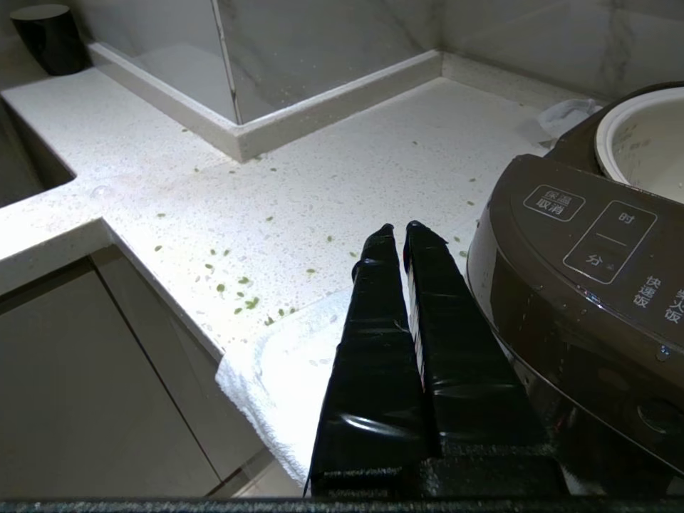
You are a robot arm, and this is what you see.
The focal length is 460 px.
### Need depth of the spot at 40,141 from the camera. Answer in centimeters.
70.6 cm.

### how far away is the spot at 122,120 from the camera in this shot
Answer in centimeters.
71.5 cm.

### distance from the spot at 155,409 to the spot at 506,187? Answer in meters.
0.730 m.

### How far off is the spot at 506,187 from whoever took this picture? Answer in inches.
8.4 in.

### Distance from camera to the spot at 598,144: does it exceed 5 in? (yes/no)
Yes.

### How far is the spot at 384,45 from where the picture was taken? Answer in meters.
0.702 m.

